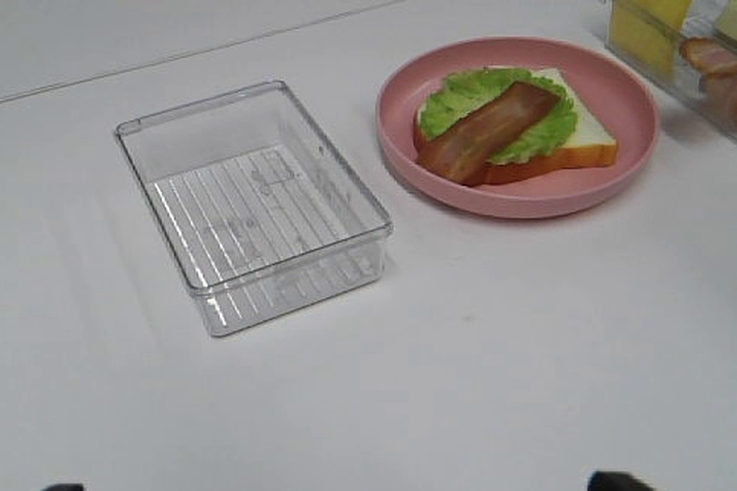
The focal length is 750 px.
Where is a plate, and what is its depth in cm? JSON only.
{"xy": [615, 95], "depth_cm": 59.2}
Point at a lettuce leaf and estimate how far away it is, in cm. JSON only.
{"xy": [469, 90], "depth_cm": 58.9}
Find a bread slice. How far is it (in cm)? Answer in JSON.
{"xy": [591, 145], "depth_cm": 54.6}
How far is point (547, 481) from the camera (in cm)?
39.4
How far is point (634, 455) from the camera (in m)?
0.40
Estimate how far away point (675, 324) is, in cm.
46.2
